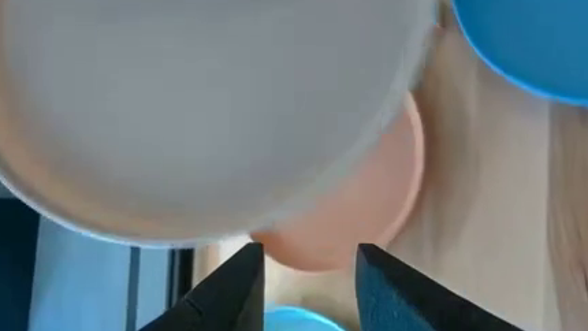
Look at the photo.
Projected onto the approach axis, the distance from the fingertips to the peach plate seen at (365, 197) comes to 23.1 cm.
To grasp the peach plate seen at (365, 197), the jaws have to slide right.
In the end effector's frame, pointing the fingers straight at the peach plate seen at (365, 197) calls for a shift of 6.1 cm right and 7.2 cm down.
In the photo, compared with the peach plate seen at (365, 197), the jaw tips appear lower.
